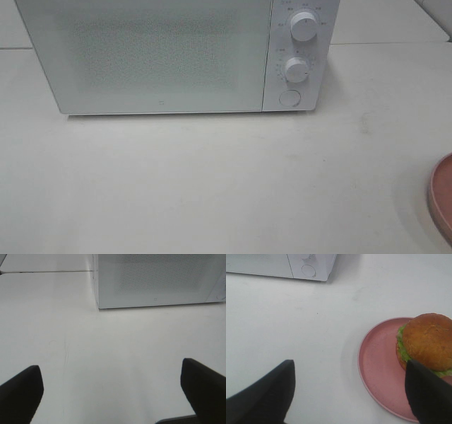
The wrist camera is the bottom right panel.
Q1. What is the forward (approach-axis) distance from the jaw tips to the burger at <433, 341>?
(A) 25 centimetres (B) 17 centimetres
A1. (B) 17 centimetres

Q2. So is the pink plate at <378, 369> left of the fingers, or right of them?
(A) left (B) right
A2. (B) right

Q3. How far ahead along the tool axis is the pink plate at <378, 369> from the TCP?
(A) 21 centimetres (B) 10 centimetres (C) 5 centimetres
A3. (A) 21 centimetres

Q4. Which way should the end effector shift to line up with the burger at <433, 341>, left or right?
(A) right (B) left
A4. (A) right

